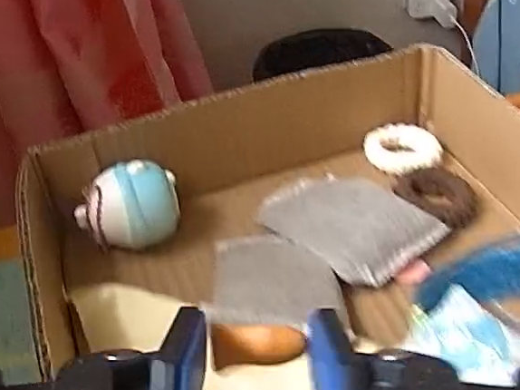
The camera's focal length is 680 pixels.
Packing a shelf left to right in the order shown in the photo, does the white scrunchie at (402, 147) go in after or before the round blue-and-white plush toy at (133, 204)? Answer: after
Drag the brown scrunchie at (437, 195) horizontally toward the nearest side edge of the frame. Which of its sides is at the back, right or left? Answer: left
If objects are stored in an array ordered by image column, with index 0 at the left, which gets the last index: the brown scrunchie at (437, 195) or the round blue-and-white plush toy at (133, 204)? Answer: the brown scrunchie
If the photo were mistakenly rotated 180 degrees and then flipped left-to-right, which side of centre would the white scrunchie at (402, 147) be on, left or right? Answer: right
